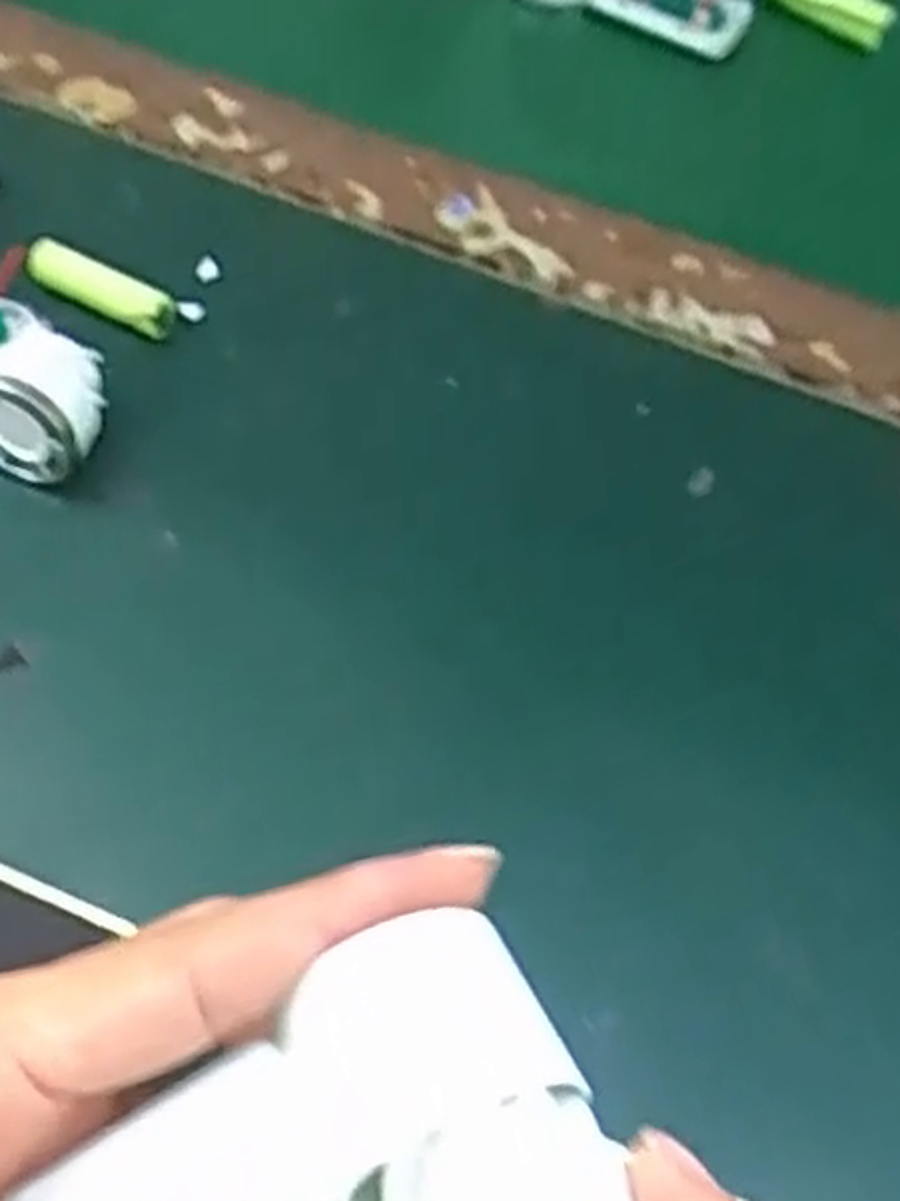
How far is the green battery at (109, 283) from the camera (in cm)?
45.9
